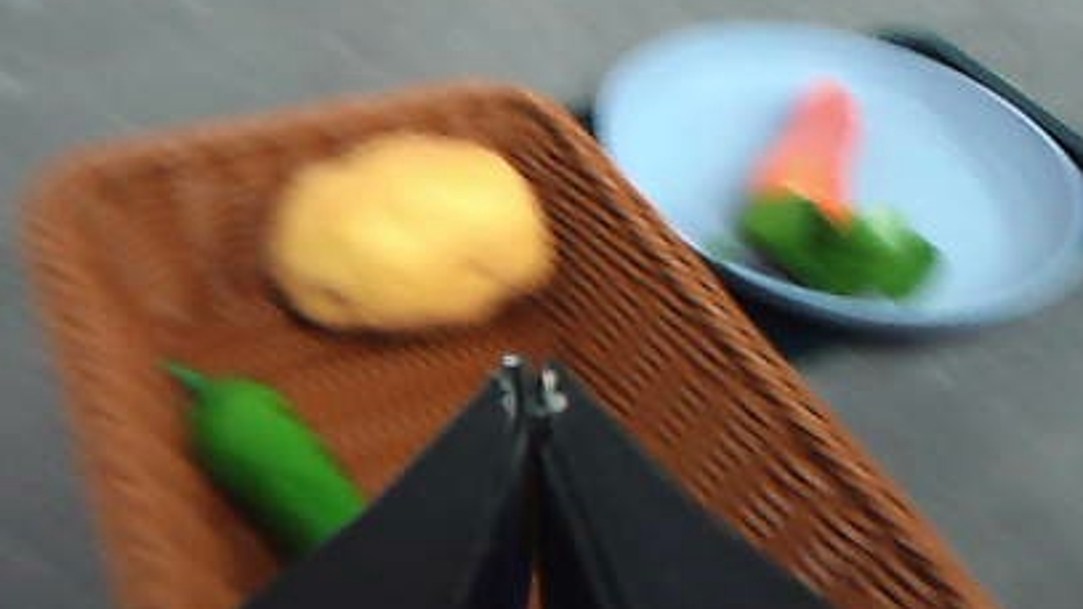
the yellow-brown potato width estimate	9.3 cm
which nearer the wicker basket or the plate	The wicker basket
distance the wicker basket at 142,224 to the yellow-brown potato at 413,230	9.7 cm
